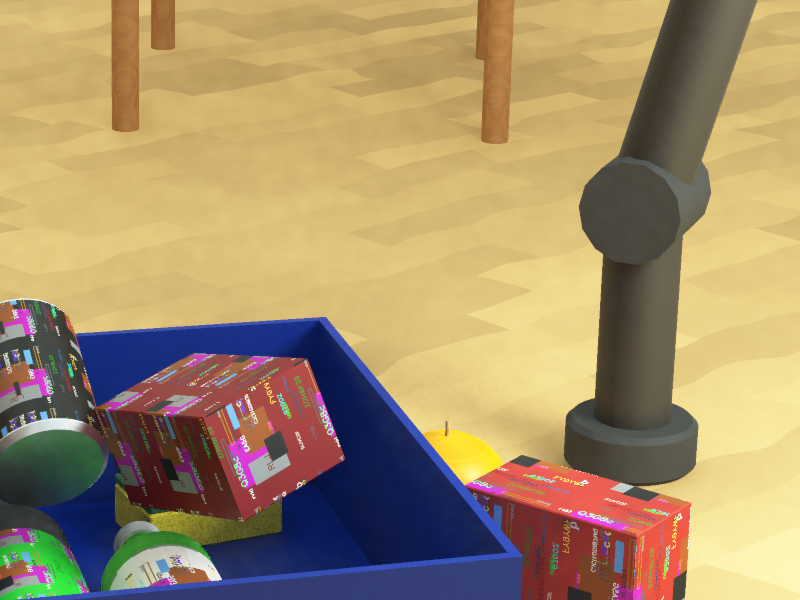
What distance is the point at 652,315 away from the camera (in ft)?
5.698

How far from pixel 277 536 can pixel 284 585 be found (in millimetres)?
341

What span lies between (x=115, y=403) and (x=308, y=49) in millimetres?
1569

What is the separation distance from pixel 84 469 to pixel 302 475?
5.80 inches

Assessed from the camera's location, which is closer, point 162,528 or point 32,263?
point 162,528

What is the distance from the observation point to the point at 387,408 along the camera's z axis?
5.101 ft

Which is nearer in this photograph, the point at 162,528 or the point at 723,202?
the point at 162,528

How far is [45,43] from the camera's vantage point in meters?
3.000

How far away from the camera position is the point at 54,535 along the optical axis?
1.475 meters

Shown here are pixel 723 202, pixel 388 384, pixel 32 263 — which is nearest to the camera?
pixel 388 384

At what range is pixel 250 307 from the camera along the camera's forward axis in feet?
6.889

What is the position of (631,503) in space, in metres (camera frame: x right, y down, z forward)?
(0.137, 0.120, 1.513)

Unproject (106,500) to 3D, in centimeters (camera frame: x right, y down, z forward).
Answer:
(-19.4, 13.3, 169.7)

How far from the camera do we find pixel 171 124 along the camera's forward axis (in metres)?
2.659

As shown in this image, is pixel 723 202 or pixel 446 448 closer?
pixel 446 448

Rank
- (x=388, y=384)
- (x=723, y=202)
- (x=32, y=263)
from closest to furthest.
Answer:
(x=388, y=384), (x=32, y=263), (x=723, y=202)

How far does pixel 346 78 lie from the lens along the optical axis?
2.877m

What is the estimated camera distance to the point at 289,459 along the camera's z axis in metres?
1.429

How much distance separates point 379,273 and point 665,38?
57.1cm

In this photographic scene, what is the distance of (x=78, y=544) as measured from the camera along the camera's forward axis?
1630 mm

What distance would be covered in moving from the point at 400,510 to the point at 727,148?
1177 mm

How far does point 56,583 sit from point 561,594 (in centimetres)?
30.5

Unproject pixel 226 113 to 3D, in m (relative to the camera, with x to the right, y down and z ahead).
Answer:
(-0.184, -0.197, 2.710)
